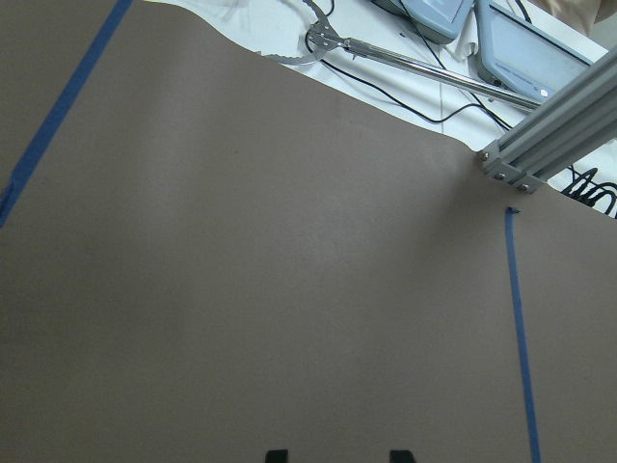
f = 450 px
Prompt: From this vantage point, how far off is the spot at (380, 184)? Round it.
Response: 40 cm

Prompt: Would you say the spot at (395, 406) sits under 50 cm away from the camera? Return a boolean.
Response: true

Prompt: For this image, determine the depth of the spot at (306, 33). Round it.
Response: 62 cm

Prompt: How far is the spot at (599, 286) located from the spot at (415, 332)? Round it.
Response: 26 cm

Prompt: Less than 120 cm from the camera: is that where the spot at (599, 286) is? Return a boolean.
Response: true

Prompt: the spot at (415, 332) vs the spot at (201, 273), which is further away
Response: the spot at (415, 332)

Prompt: What depth would a depth sensor at the camera report for the spot at (437, 348)? Round it.
Response: 35 cm

